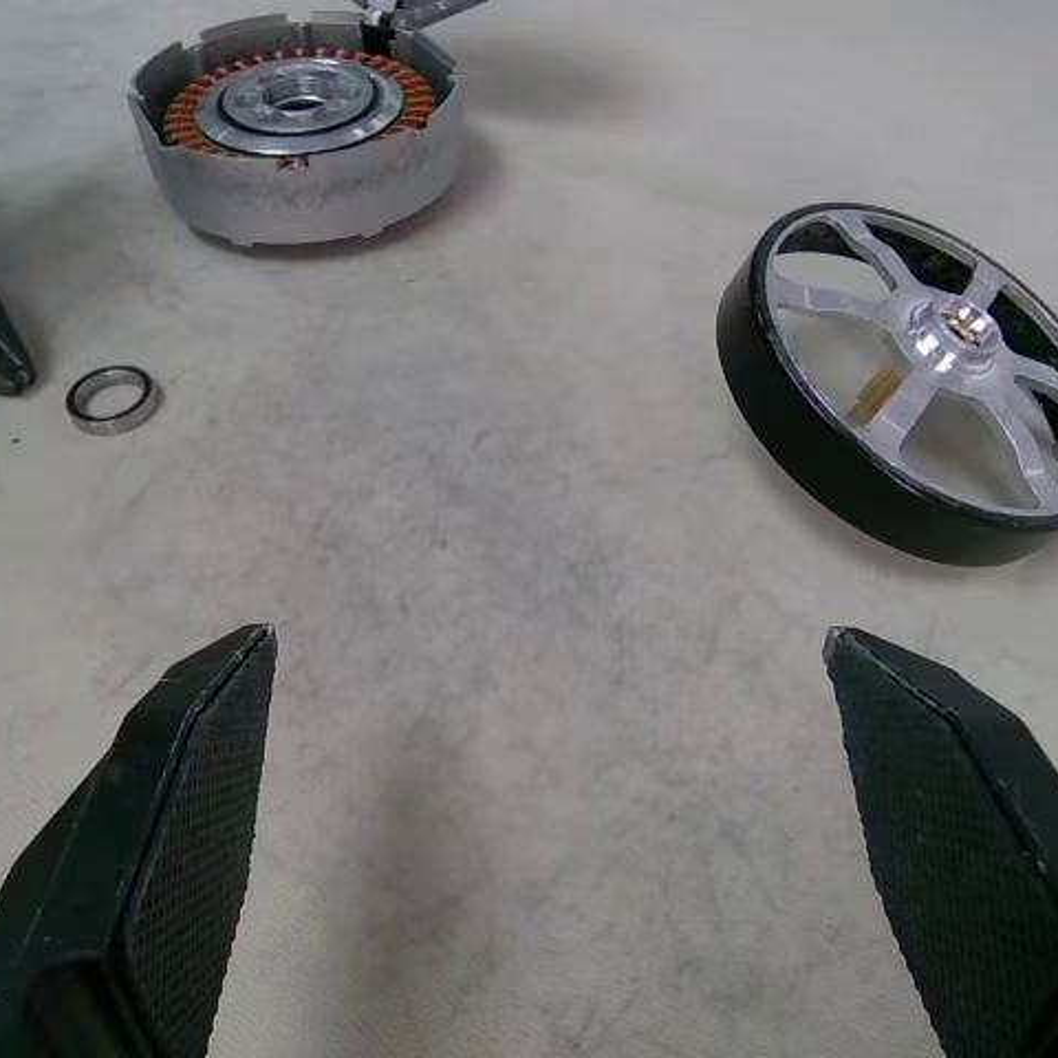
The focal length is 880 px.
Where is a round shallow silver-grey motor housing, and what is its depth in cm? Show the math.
Pixel: (314, 166)
Edges: (139, 136), (460, 122)
Apparent span = sqrt((460 - 139)**2 + (136 - 122)**2) = 321 px
Real span ~ 7.8 cm
Depth = focal length * real span / apparent span = 880 * 7.8 / 321 = 21.4 cm
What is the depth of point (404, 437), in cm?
17.0
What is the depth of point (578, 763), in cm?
12.6
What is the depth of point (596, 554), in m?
0.151
